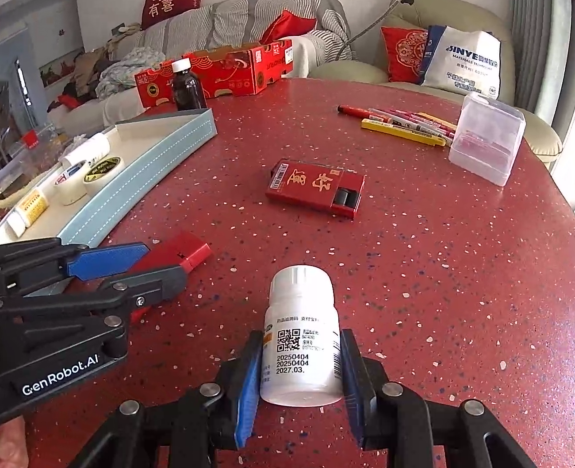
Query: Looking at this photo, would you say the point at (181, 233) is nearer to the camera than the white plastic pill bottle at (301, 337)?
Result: No
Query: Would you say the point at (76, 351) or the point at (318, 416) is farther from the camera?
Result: The point at (318, 416)
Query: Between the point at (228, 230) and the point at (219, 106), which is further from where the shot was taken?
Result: The point at (219, 106)
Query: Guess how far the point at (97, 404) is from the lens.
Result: 3.9 in
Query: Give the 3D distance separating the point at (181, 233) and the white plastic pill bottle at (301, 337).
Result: 4.5 in
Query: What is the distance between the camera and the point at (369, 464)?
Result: 3.0 in
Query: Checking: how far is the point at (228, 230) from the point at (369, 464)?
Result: 6.4 in
